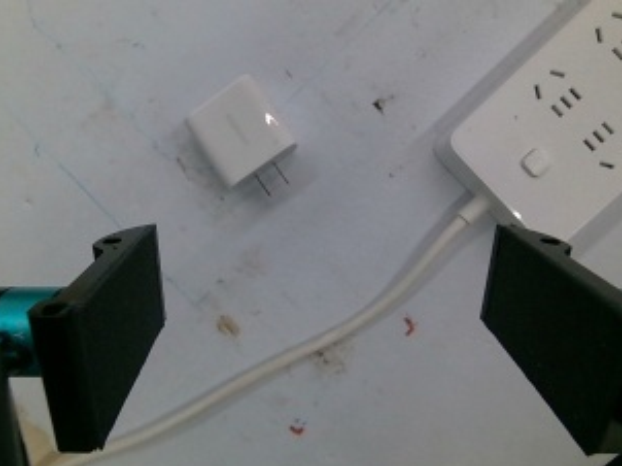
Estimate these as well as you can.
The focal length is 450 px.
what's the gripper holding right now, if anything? nothing, it's empty
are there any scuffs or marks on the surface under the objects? yes, the surface has several stains and marks on it.
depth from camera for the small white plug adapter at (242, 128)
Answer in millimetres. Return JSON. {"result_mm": 253}
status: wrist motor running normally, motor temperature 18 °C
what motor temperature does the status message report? 18 °C
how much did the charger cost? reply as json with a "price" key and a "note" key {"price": null, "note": "can't tell the price from a photo"}
